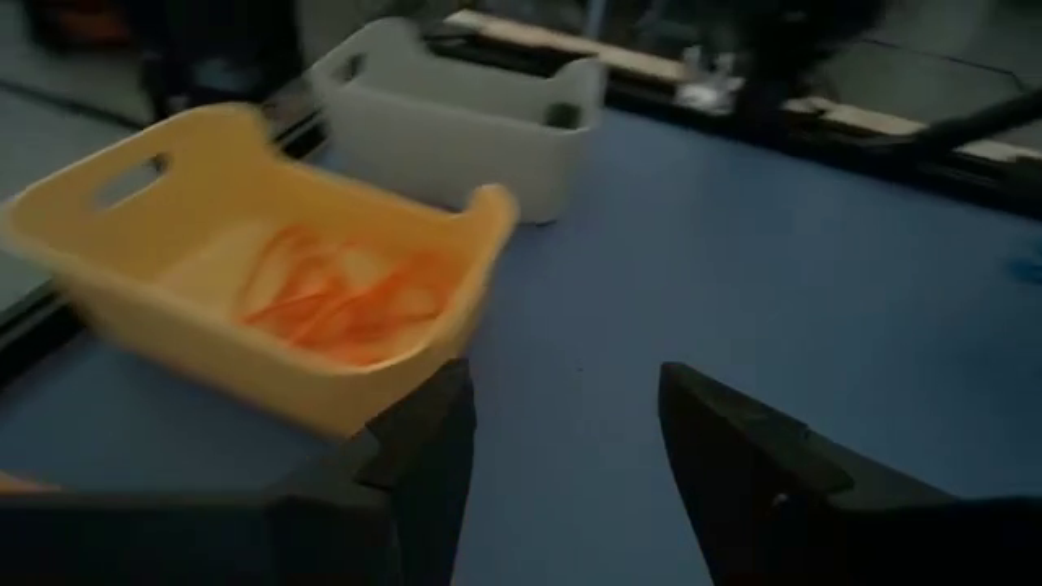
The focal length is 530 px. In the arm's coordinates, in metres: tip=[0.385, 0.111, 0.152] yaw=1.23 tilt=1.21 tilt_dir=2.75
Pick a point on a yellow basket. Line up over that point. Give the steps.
Yellow basket: pixel (147, 258)
Where the gripper would land: below the picture
Gap right in the picture ≈ -0.209 m
Gap up in the picture ≈ 0.168 m
Picture right, in the arm's axes = (cos(yaw), sin(yaw)) = (cos(1.23), sin(1.23)) = (0.334, 0.942)
Picture up, in the arm's axes = (-sin(yaw), cos(yaw)) = (-0.942, 0.334)
Move = gap right × picture right + gap up × picture up = -0.209 × (0.334, 0.942) + 0.168 × (-0.942, 0.334) = (-0.228, -0.141) m
New position = tip + move = (0.385, 0.111) + (-0.228, -0.141) = (0.157, -0.030) m
Distance to move = √((-0.228)² + (-0.141)²) = 0.268 m
Lined up before the move (within 0.02 m)? 0.268 ≥ 0.02, so no
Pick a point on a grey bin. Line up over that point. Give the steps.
Grey bin: pixel (446, 124)
Where the gripper would land: below the picture
Gap right in the picture ≈ -0.053 m
Gap up in the picture ≈ 0.264 m
Picture right, in the arm's axes = (cos(yaw), sin(yaw)) = (cos(1.23), sin(1.23)) = (0.334, 0.942)
Picture up, in the arm's axes = (-sin(yaw), cos(yaw)) = (-0.942, 0.334)
Move = gap right × picture right + gap up × picture up = -0.053 × (0.334, 0.942) + 0.264 × (-0.942, 0.334) = (-0.266, 0.038) m
New position = tip + move = (0.385, 0.111) + (-0.266, 0.038) = (0.119, 0.149) m
Distance to move = √((-0.266)² + 0.038²) = 0.269 m
Lined up before the move (within 0.02 m)? 0.269 ≥ 0.02, so no
